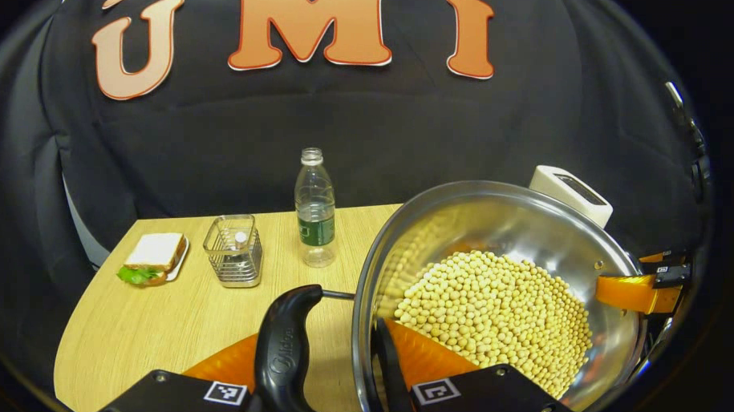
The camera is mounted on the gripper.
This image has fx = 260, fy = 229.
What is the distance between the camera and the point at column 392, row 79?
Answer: The z-distance from the camera to the point at column 392, row 79 is 490 millimetres.
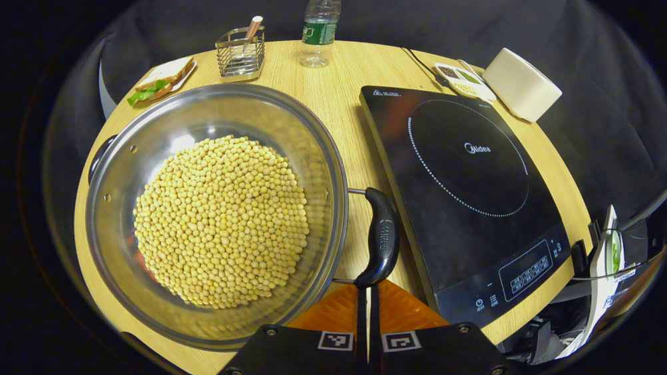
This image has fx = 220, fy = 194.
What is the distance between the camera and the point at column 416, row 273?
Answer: The z-distance from the camera to the point at column 416, row 273 is 171 millimetres.
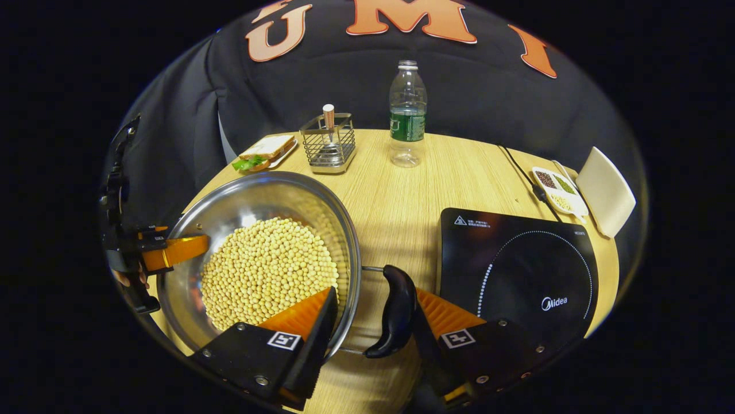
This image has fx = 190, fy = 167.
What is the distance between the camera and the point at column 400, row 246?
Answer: The z-distance from the camera to the point at column 400, row 246 is 226 millimetres.
